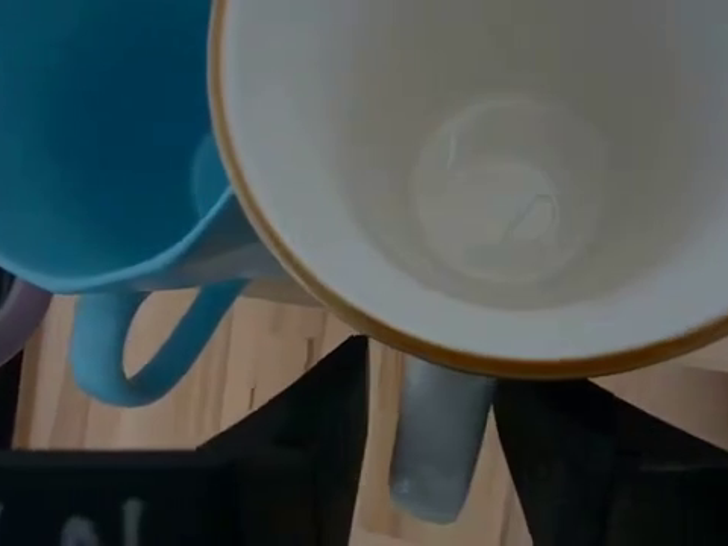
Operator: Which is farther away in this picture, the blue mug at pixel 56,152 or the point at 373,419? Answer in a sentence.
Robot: Between the point at 373,419 and the blue mug at pixel 56,152, the one that lies farther from the camera is the point at 373,419.
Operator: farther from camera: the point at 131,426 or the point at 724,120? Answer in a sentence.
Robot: Ranking the point at 131,426 and the point at 724,120 by depth, the farther comes out as the point at 131,426.
